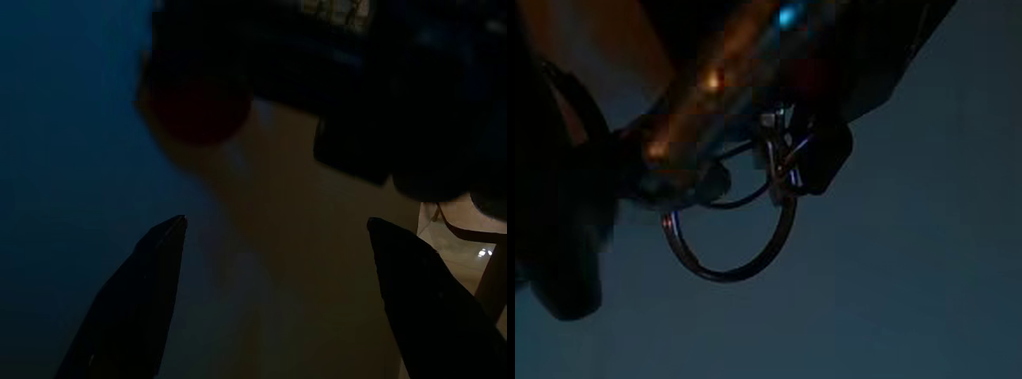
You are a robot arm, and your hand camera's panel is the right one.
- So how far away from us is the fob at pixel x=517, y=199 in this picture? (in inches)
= 2.8
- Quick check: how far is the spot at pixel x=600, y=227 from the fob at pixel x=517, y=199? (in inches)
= 0.6
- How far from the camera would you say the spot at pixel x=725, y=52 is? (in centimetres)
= 7.4
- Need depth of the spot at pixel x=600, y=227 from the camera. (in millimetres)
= 84
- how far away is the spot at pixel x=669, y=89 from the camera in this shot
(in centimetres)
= 8.0
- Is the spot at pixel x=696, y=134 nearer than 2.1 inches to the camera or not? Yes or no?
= no
